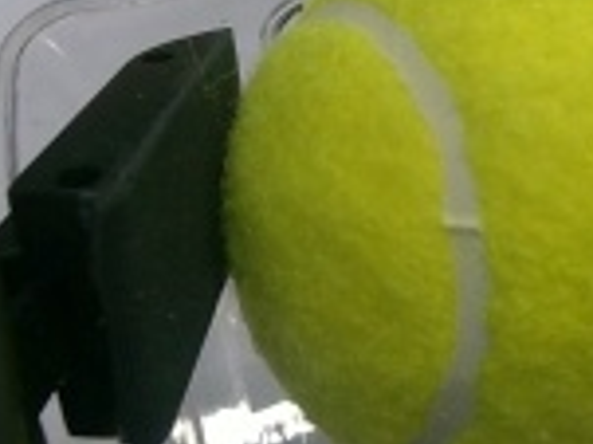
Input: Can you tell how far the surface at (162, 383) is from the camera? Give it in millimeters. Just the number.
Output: 90
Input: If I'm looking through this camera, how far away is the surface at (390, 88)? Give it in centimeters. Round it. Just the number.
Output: 8
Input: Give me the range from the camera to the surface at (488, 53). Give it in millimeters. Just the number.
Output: 79
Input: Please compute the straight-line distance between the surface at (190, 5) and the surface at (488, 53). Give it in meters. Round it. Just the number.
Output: 0.07
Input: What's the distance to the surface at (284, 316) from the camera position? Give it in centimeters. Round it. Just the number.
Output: 9
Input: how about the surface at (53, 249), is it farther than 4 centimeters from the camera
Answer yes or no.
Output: Yes.
